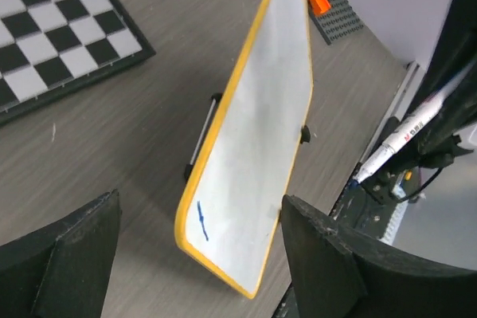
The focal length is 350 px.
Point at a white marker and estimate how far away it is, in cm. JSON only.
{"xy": [427, 111], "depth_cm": 21.0}
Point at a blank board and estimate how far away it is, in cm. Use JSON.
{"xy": [236, 185], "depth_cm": 31.0}
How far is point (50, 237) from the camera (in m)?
0.09
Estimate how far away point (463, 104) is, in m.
0.20
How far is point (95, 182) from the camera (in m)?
0.43
